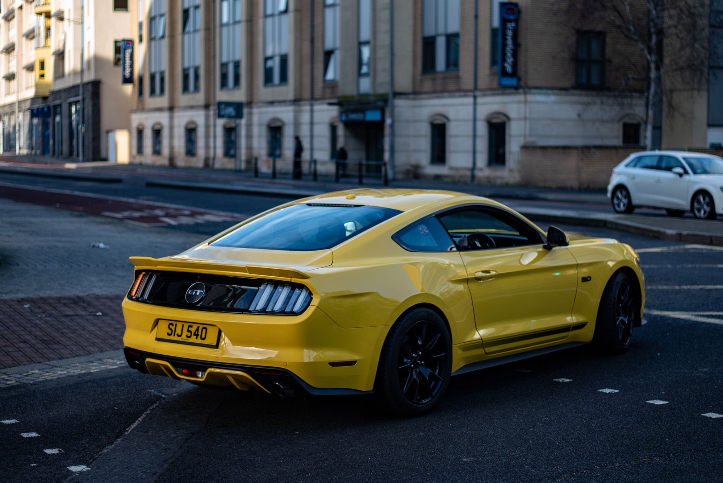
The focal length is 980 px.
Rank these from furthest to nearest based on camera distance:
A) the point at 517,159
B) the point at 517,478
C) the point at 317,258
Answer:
the point at 517,159, the point at 317,258, the point at 517,478

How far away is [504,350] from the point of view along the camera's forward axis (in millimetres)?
6760

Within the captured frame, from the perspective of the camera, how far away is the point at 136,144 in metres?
67.2

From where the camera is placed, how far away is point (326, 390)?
5599mm

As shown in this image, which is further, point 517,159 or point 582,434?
point 517,159

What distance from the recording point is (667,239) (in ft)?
56.8

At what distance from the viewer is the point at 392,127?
4249 centimetres

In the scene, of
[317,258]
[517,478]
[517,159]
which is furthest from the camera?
[517,159]

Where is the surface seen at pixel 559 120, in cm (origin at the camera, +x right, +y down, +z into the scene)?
(774, -474, 3824)

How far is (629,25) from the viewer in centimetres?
3757

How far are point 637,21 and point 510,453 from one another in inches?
1392

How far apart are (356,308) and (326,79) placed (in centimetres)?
4307

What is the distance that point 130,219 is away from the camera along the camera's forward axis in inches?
827

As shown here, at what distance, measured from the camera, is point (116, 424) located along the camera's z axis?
19.6 feet

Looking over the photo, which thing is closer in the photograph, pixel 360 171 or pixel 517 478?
pixel 517 478

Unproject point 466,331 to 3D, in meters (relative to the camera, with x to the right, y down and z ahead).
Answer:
(0.69, 0.59, 6.38)

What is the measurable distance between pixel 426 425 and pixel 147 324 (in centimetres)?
181

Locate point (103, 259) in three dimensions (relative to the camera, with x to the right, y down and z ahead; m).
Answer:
(-3.59, 0.25, 13.61)

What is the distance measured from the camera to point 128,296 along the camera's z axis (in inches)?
248

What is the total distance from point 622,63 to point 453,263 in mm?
35304

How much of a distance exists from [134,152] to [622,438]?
64596 mm

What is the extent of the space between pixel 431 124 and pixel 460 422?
36.6m
